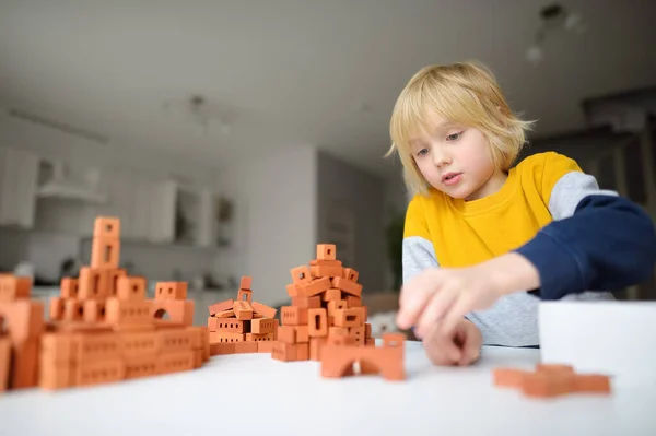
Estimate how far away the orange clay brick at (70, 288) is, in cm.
54.7
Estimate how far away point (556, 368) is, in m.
0.453
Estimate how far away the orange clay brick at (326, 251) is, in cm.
70.3
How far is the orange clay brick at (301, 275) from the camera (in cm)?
68.7
